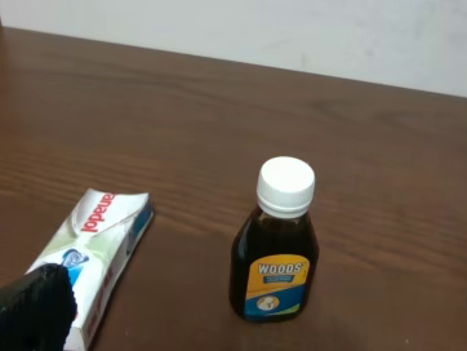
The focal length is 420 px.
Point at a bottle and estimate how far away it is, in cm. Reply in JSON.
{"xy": [275, 250], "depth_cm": 23.2}
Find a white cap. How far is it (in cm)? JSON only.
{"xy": [287, 173], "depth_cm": 22.1}
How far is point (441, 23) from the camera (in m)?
0.542
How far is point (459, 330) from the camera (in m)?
0.276
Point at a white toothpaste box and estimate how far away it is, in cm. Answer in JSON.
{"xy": [92, 245], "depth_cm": 26.9}
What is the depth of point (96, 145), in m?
0.417
